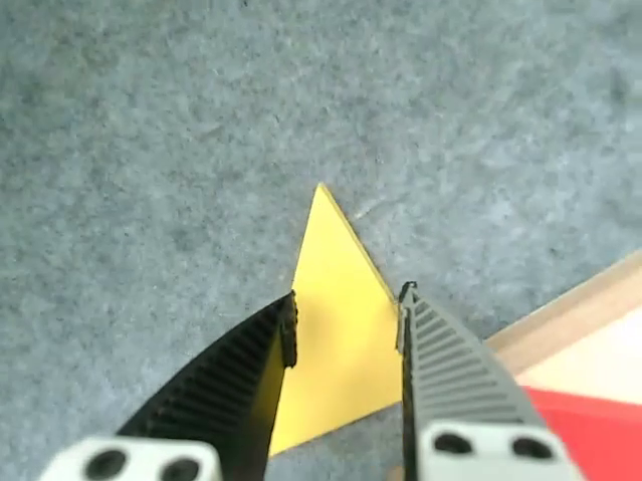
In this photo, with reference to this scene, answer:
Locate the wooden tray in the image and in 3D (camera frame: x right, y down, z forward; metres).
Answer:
(563,317), at (0.066, 0.021, 0.124)

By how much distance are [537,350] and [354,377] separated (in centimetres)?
5.4

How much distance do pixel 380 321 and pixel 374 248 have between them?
0.073 feet

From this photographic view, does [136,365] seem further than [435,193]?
Yes

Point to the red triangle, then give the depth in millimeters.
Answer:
(593, 428), 133 millimeters

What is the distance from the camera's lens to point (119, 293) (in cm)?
14.5

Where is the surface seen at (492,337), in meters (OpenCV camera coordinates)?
(0.051, 0.029, 0.136)

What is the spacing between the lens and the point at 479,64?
116 mm

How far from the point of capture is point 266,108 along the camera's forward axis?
124mm

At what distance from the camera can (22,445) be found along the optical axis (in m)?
0.168

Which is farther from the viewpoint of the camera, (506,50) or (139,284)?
(139,284)

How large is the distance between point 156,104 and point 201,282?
0.053m

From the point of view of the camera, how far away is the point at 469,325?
13.7cm

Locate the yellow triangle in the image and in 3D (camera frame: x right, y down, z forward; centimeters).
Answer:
(338,311), at (0.5, 2.1, 13.6)

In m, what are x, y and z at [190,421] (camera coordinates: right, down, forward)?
(-0.024, 0.033, 0.083)

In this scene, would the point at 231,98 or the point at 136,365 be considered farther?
the point at 136,365

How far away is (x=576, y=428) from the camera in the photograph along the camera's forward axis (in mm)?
134

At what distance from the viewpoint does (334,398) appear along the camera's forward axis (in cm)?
14.7

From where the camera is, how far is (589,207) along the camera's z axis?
12.3cm

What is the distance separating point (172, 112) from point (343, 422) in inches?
4.30
